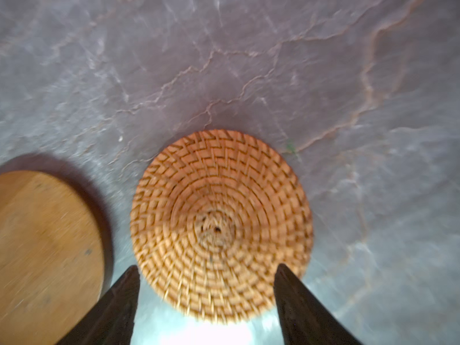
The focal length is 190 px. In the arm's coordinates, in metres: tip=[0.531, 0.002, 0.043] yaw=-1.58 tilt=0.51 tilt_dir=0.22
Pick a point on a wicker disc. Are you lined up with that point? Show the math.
Wicker disc: at (219, 221)
Going straight down, the gripper lands at: (210, 260)
Gap right in the picture ≈ 0.005 m
Gap up in the picture ≈ 0.022 m
Picture right, in the arm's axes = (cos(yaw), sin(yaw)) = (cos(-1.58), sin(-1.58)) = (-0.009, -1.000)
Picture up, in the arm's axes = (-sin(yaw), cos(yaw)) = (1.000, -0.009)
Move = gap right × picture right + gap up × picture up = 0.005 × (-0.009, -1.000) + 0.022 × (1.000, -0.009) = (0.022, -0.005) m
Target = tip + move = (0.531, 0.002) + (0.022, -0.005) = (0.553, -0.003) m
Distance to move = √(0.022² + (-0.005)²) = 0.023 m
Lined up (within 0.02 m)? 0.023 ≥ 0.02, so no
